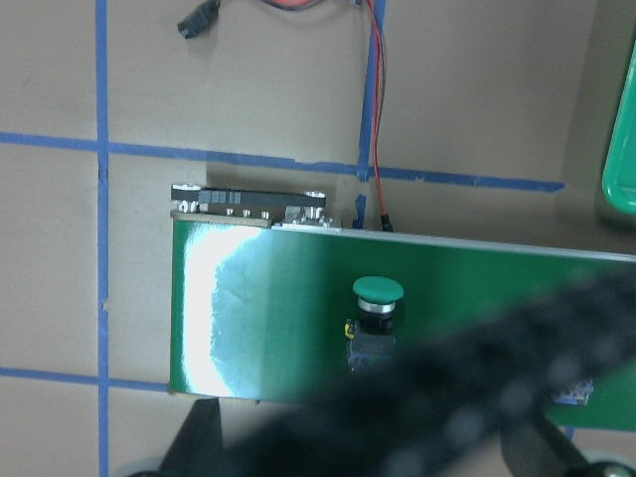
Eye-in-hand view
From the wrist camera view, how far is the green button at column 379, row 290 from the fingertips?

0.198 metres

